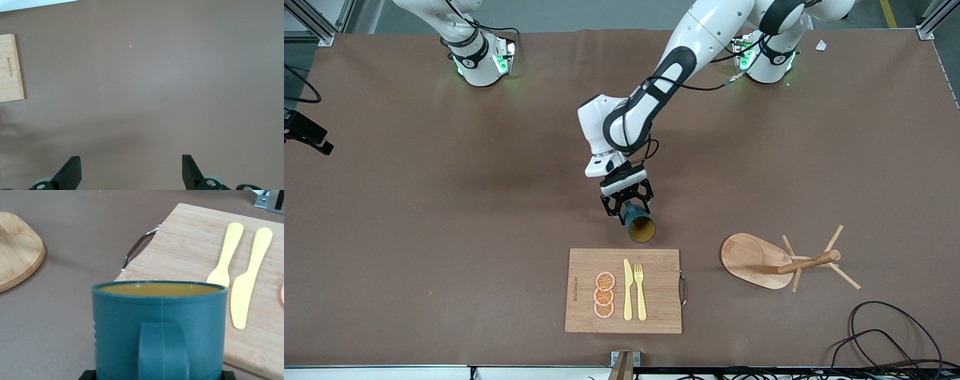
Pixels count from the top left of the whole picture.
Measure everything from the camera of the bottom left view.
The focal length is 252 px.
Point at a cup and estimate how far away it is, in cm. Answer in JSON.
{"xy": [160, 344], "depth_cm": 9.9}
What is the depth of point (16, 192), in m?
0.524
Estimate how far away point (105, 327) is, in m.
0.114
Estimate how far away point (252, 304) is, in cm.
27.5
